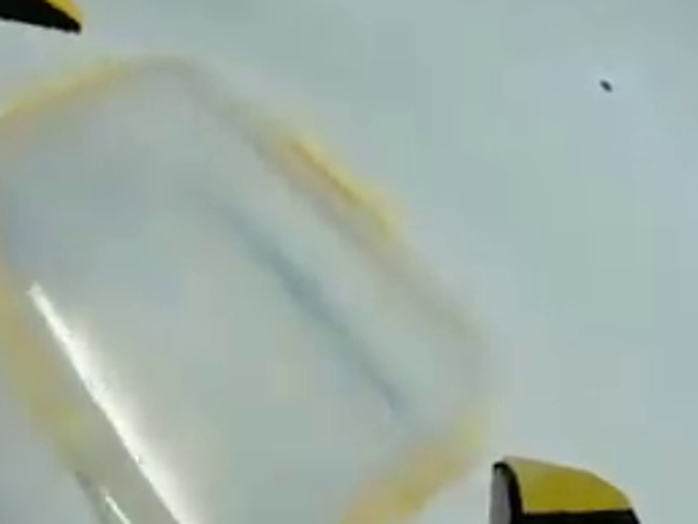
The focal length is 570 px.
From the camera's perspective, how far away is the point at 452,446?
215 mm

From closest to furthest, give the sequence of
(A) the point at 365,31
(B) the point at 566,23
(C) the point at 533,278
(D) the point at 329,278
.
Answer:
(D) the point at 329,278 → (C) the point at 533,278 → (A) the point at 365,31 → (B) the point at 566,23

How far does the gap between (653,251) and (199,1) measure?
12.85 inches

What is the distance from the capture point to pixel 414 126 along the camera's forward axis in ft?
1.02

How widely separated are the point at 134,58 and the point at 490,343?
0.25 meters

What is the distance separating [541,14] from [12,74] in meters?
0.40

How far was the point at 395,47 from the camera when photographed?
1.162 feet

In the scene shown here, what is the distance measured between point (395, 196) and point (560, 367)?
11.4cm

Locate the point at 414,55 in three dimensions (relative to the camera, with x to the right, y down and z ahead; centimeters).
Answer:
(4.6, -12.9, 35.3)

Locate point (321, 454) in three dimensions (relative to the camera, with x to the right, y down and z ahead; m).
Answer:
(-0.007, 0.070, 0.202)

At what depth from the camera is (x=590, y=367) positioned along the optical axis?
0.813 ft

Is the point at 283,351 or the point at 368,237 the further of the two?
the point at 368,237

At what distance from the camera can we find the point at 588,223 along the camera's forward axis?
11.74 inches

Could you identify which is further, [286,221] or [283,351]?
[286,221]

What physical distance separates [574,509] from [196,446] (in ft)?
0.46

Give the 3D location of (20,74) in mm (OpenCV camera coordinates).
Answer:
(-185, -108, 278)

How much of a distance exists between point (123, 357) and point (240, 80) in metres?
0.17

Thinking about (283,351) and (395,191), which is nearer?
(283,351)

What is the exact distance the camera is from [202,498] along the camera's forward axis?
0.602ft

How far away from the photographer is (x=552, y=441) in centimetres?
22.4

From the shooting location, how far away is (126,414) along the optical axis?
0.628 feet

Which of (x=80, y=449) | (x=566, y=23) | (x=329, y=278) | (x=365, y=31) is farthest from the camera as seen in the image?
(x=566, y=23)

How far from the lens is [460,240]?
0.896 ft
